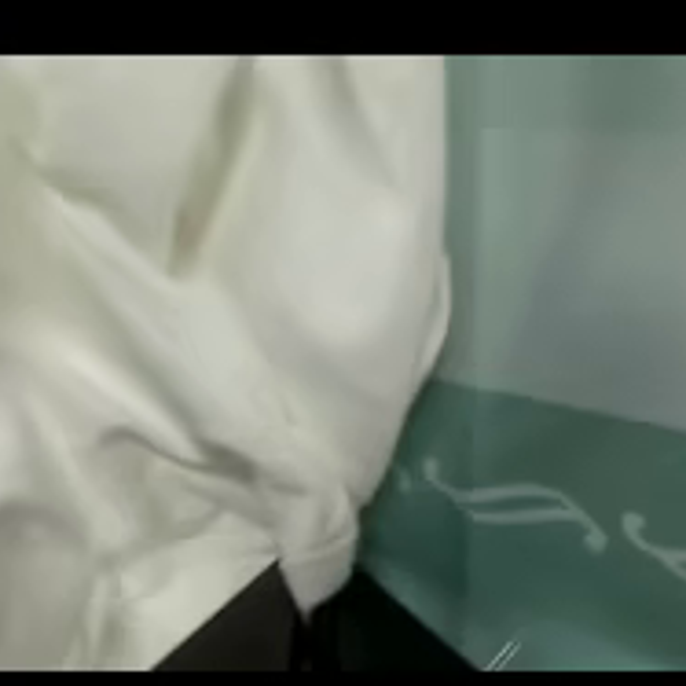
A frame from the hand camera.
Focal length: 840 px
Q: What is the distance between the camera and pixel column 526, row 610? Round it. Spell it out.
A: fifteen centimetres
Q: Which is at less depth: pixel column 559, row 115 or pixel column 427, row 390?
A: pixel column 559, row 115
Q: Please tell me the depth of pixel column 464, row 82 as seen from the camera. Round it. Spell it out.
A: thirteen centimetres
